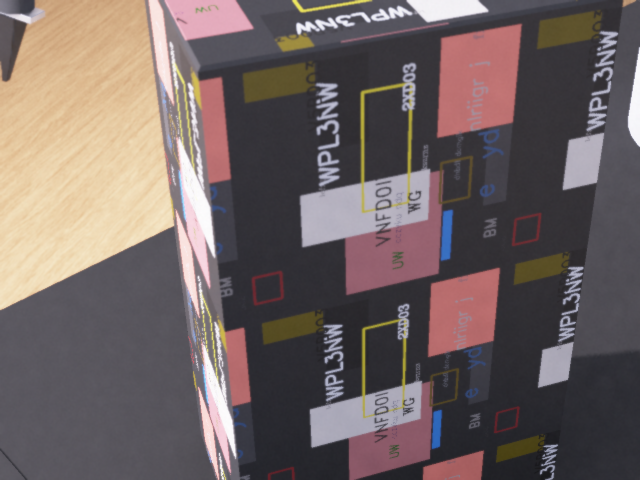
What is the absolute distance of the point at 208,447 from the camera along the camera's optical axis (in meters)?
0.336

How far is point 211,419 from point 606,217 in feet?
0.660

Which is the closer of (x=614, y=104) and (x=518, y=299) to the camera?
(x=518, y=299)

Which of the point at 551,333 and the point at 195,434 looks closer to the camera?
the point at 551,333

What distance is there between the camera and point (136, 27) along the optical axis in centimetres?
357.3

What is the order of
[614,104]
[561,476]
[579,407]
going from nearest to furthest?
[561,476] → [579,407] → [614,104]

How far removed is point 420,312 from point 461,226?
0.025m

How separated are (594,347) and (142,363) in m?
0.155

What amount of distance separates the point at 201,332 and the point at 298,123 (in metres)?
0.087

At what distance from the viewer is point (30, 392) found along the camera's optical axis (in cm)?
36.7

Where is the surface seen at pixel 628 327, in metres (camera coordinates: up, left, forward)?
(-0.031, -0.108, 0.385)

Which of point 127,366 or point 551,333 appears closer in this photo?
point 551,333

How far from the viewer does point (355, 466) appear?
0.290 meters

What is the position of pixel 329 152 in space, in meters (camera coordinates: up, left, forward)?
(0.018, -0.002, 0.230)

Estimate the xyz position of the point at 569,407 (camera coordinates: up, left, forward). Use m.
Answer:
(-0.054, -0.080, 0.355)

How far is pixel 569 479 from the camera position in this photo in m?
0.331

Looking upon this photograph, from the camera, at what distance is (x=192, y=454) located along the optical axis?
1.126 feet

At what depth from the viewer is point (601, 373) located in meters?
0.367

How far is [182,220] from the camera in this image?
0.280 metres

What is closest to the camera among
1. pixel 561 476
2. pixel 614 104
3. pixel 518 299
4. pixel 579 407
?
pixel 518 299

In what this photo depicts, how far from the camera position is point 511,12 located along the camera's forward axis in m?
0.226

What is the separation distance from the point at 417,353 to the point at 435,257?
2.9 centimetres

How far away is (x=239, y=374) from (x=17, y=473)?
0.382 ft
